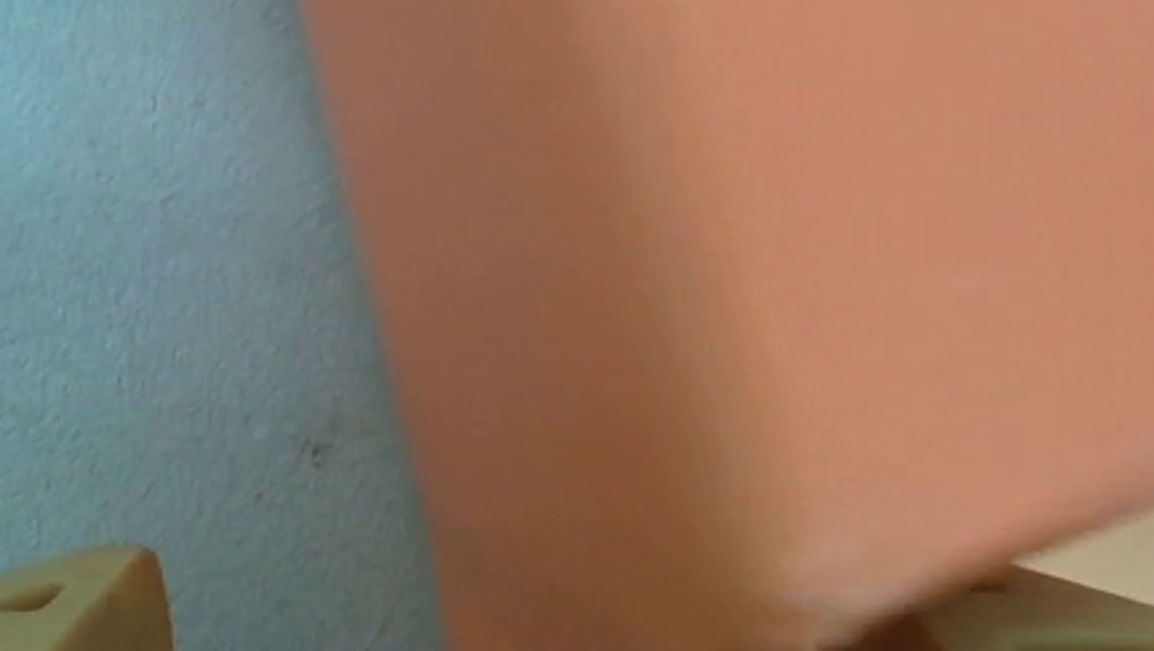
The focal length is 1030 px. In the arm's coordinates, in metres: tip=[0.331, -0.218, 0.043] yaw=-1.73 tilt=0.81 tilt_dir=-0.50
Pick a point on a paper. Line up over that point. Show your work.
Paper: at (772, 111)
Where the gripper would land: (420, 572)
Offset right in the image ≈ 0.005 m
Offset up in the image ≈ 0.031 m
Image right, in the arm's axes = (cos(yaw), sin(yaw)) = (cos(-1.73), sin(-1.73)) = (-0.159, -0.987)
Image up, in the arm's axes = (-sin(yaw), cos(yaw)) = (0.987, -0.159)
Move = offset right · image right + offset up · image up = 0.005 · (-0.159, -0.987) + 0.031 · (0.987, -0.159) = (0.030, -0.010) m
Goal = tip + move = (0.331, -0.218) + (0.030, -0.010) = (0.361, -0.228) m
Distance to move = √(0.030² + (-0.010)²) = 0.032 m
Lined up before moving (within 0.02 m)? 0.032 ≥ 0.02, so no
